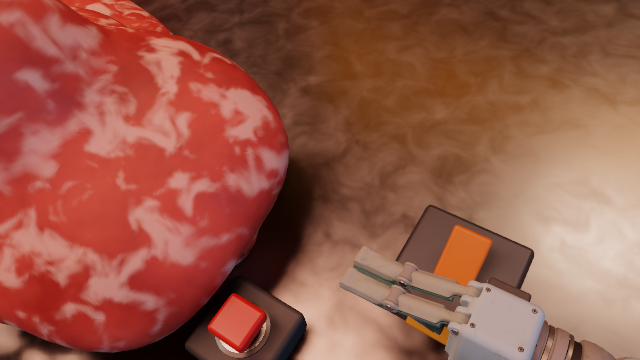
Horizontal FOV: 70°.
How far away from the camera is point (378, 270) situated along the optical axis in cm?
42.1

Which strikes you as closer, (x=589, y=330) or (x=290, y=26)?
(x=589, y=330)

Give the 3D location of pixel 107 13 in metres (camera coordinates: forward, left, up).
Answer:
(0.822, 0.380, 0.298)

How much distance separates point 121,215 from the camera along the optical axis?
491mm

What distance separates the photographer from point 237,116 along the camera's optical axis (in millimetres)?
541

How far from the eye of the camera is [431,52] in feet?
2.849

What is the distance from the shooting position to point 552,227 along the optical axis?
25.17 inches

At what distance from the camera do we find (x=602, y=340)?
0.550 meters

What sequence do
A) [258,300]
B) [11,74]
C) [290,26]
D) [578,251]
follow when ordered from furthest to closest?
[290,26] > [578,251] > [258,300] > [11,74]

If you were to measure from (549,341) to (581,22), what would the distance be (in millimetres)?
747

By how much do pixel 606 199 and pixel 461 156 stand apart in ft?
0.683

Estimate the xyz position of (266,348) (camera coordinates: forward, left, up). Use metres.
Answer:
(0.541, 0.063, -0.198)

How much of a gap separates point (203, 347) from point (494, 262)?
0.359 meters

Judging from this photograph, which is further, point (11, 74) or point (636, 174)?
point (636, 174)

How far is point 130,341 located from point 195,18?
0.732 metres

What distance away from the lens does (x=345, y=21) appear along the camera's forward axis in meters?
0.949

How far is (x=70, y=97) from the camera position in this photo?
18.91 inches

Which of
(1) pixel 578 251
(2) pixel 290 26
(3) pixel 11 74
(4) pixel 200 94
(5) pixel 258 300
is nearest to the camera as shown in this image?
(3) pixel 11 74

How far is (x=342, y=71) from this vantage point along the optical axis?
86.4cm

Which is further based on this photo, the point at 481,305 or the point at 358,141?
the point at 358,141

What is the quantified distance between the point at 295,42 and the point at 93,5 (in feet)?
1.232

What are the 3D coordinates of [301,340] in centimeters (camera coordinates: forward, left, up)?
(58.6, 2.4, -20.5)

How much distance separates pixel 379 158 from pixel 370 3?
16.29 inches
